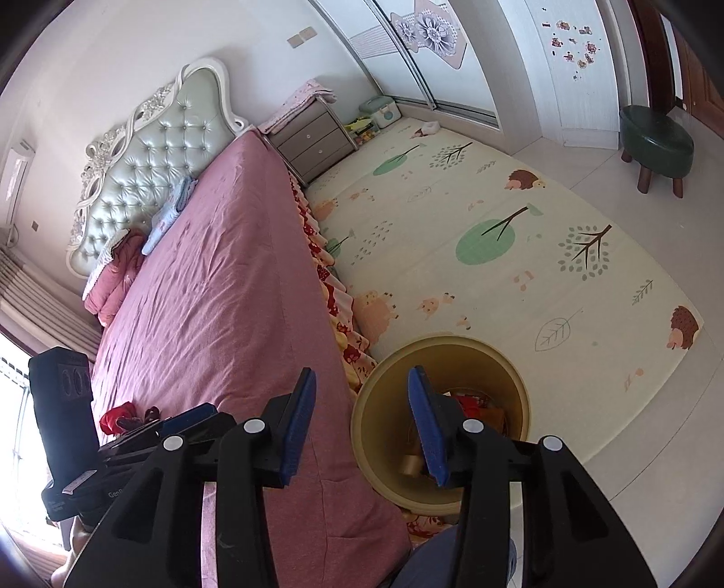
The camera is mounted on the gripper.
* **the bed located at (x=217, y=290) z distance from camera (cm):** 41.4
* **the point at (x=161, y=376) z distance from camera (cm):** 38.4
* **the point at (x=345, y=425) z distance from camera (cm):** 38.6
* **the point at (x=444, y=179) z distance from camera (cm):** 103.0
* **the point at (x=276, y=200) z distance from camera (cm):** 82.0
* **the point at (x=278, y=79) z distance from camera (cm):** 135.7
